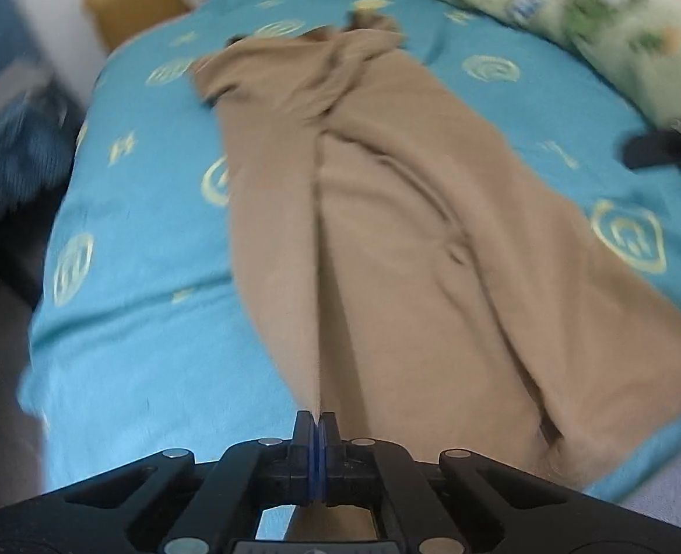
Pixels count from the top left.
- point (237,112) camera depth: 45 centimeters
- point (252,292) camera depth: 29 centimeters
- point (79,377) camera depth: 29 centimeters
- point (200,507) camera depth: 7 centimeters
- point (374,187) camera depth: 34 centimeters
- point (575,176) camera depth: 36 centimeters
